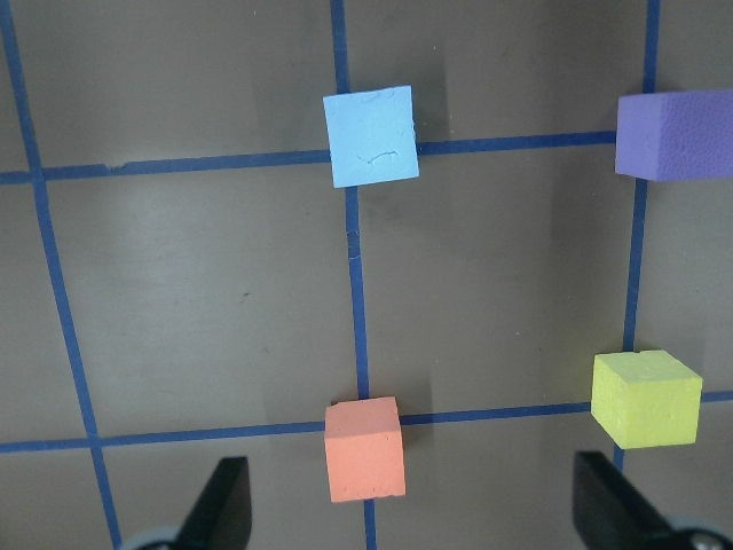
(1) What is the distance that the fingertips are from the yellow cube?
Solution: ~33.1 cm
